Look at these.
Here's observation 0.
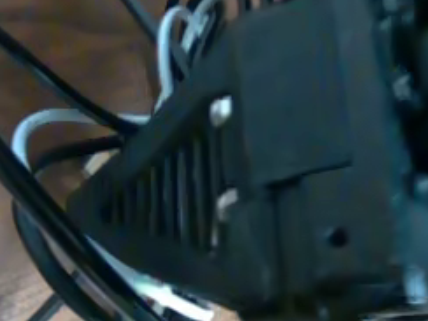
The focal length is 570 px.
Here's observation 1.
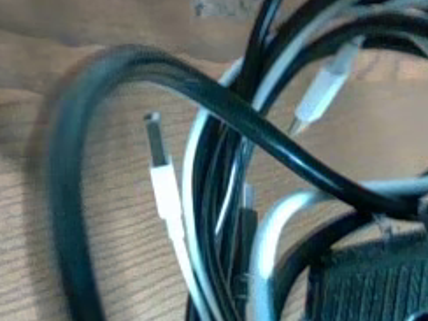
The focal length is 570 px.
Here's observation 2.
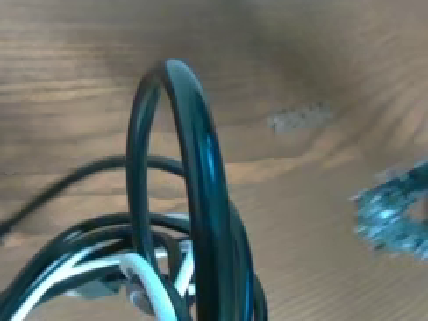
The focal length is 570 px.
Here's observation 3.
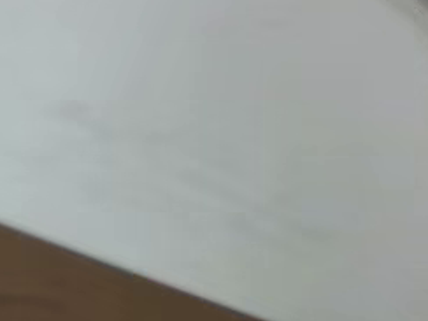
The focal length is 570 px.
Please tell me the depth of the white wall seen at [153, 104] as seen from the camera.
44.4 cm
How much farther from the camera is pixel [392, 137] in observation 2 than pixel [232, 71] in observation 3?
12.1 cm
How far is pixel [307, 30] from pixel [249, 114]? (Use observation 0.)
1.5 cm
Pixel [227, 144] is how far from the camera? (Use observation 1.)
13.1 cm
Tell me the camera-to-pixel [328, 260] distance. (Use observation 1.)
9.7 cm
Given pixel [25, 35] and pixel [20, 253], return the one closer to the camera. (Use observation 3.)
Pixel [25, 35]
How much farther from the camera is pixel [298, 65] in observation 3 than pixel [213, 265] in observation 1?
31.3 cm
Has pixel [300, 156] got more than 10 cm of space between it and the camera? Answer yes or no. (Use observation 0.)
No
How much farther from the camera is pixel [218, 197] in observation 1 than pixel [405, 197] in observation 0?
5.7 cm
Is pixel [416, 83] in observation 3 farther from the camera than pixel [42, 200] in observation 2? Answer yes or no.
Yes
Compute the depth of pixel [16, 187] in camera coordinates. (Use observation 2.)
30.6 cm
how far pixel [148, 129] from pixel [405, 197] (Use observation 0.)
8.0 cm
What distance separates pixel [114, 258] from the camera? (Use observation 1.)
24.3 cm
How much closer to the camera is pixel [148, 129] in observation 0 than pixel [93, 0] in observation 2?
23.6 cm
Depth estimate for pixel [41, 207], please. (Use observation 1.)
21.3 cm
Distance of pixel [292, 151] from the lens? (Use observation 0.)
8.1 cm
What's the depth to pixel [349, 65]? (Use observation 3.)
44.5 cm
